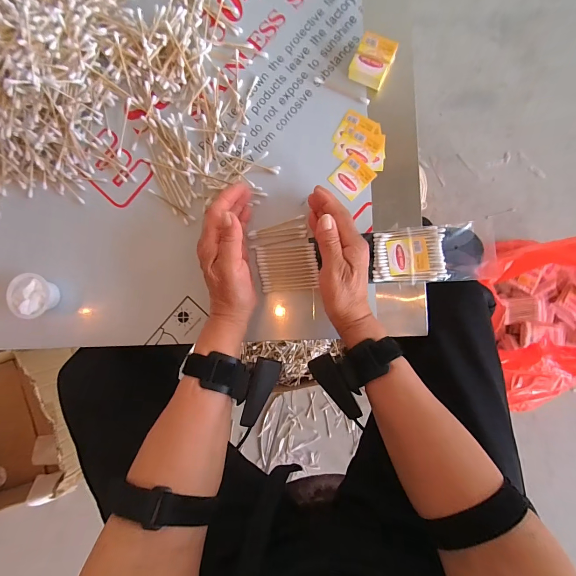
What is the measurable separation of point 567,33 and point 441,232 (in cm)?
91.1

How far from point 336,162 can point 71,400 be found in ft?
1.423

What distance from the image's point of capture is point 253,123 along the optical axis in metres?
0.385

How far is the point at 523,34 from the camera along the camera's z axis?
80.3 cm

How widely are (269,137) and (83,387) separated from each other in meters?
0.389

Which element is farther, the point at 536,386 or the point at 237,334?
the point at 536,386

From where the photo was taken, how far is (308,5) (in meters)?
0.381

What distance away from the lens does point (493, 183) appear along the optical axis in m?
0.796

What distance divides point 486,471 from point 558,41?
1096 mm

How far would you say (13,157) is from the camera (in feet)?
1.259

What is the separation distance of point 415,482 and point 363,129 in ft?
1.204

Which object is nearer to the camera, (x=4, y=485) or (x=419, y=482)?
(x=419, y=482)

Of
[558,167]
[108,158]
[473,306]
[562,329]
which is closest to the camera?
[473,306]

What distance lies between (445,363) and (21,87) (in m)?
0.557

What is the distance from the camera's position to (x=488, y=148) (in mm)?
796

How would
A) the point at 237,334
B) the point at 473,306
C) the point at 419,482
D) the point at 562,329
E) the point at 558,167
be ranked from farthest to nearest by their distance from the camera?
the point at 558,167 → the point at 562,329 → the point at 473,306 → the point at 237,334 → the point at 419,482

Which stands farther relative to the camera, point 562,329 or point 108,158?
point 562,329

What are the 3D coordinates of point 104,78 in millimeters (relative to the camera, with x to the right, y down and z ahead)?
(-223, -254, 380)

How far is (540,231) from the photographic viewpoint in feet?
2.565

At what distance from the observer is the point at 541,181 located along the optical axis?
79.3 centimetres

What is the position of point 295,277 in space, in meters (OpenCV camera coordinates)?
(0.009, -0.013, 0.378)

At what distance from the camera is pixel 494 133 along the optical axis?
2.598 ft

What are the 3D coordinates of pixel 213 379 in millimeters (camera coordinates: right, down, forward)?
(-70, 86, 295)
